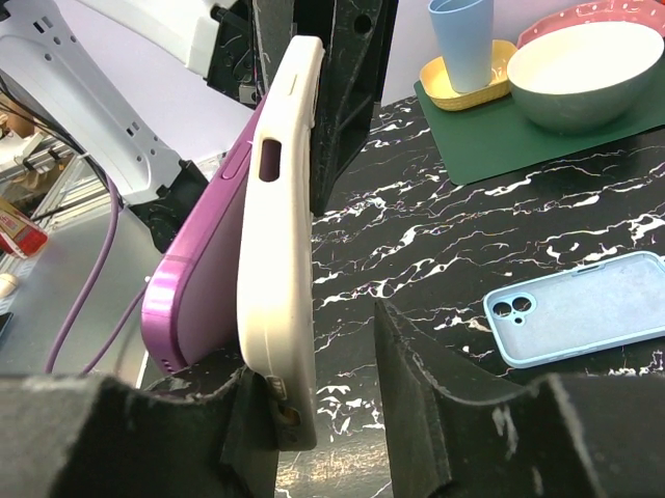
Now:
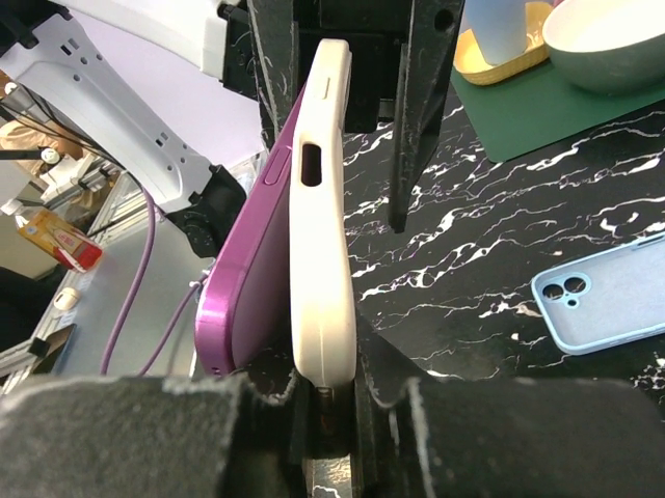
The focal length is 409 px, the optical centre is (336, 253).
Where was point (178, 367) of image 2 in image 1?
[127, 364]
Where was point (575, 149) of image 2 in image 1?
[528, 180]
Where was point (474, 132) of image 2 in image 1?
[438, 154]
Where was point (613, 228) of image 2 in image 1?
[557, 255]
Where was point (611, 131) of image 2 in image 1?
[560, 166]
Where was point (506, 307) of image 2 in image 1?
[459, 321]
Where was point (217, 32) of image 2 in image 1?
[208, 32]
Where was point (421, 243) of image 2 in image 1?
[383, 255]
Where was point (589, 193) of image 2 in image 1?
[538, 221]
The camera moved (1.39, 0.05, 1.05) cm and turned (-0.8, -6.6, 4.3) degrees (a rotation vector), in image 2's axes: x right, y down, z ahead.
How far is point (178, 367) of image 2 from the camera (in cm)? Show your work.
In image 1: (127, 364)
Lens distortion: small
Without the rotation = (127, 364) rotated by (0.8, 6.6, -4.3) degrees = (192, 366)
Parallax in x = 192 - 178 = 14 px
Pixels from centre = 192 - 336 = -144 px
Depth = (focal length · move right - pixels from centre · move ahead) / parallax = (409 · 1.39 - (-144) · 1.05) / 14 = (568.51 - (-151.2)) / 14 = 719.71 / 14 = 51.4 cm
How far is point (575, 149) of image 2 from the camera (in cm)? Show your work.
In image 1: (528, 180)
Lens distortion: small
Without the rotation = (528, 180) rotated by (0.8, 6.6, -4.3) degrees = (583, 152)
Parallax in x = 583 - 575 = 8 px, too small to triangulate
Depth ≈ 42.8 cm
